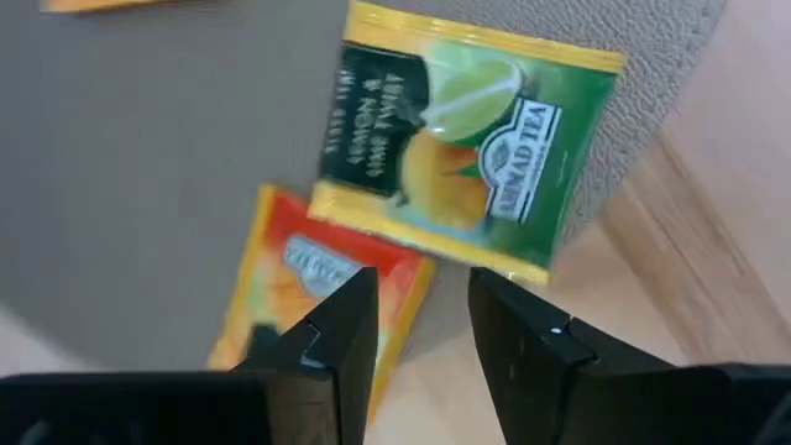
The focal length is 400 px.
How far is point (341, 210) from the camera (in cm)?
13.3
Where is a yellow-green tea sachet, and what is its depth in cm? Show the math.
Pixel: (467, 103)
Edges: (330, 114), (580, 168)
Span in the image = √((580 - 330)² + (168 - 114)²) = 256 px
True span ≈ 7.7 cm
Distance = focal length · true span / span in the image = 400 · 7.7 / 256 = 12.0 cm
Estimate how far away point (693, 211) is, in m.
0.11
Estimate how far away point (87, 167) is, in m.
0.17
